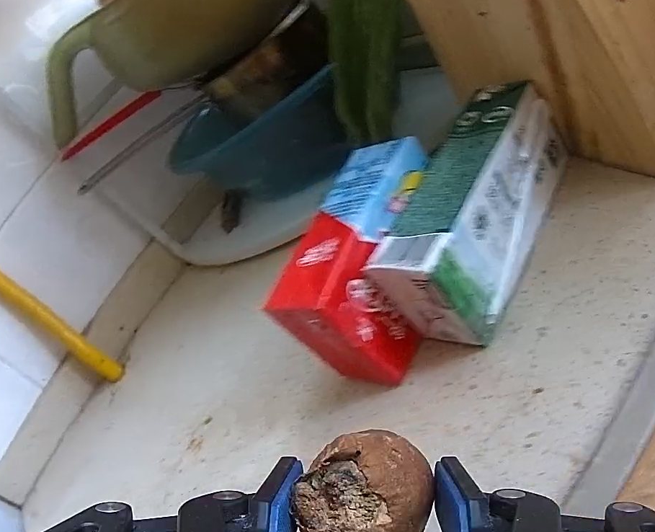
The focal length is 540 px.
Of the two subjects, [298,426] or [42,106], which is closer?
[298,426]

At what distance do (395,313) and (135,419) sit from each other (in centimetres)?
25.8

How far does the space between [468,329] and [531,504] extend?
146mm

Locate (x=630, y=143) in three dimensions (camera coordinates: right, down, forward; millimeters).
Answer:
(146, -66, 231)

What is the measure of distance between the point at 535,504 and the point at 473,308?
145mm

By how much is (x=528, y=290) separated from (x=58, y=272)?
419 millimetres

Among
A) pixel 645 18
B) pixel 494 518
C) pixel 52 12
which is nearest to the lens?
pixel 494 518

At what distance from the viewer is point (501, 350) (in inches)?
9.05

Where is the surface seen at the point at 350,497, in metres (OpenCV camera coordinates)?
(0.005, 0.052, 0.114)

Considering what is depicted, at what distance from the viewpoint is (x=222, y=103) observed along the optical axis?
1.360ft

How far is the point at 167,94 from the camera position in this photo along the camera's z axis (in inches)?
17.57

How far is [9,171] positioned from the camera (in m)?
0.43

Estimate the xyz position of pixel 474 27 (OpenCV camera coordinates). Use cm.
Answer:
(7.3, -12.8, 25.7)

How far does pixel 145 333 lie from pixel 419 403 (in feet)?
1.07

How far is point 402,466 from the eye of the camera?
119mm

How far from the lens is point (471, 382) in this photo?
0.23 m

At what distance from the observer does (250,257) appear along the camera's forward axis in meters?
0.44

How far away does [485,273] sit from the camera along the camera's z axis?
0.752 feet

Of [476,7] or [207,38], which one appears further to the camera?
[207,38]

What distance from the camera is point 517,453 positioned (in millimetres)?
191

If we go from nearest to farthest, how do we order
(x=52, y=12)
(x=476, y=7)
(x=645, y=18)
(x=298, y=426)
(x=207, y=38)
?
(x=645, y=18) < (x=476, y=7) < (x=298, y=426) < (x=207, y=38) < (x=52, y=12)

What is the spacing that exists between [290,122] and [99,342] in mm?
288

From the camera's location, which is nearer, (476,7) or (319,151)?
(476,7)
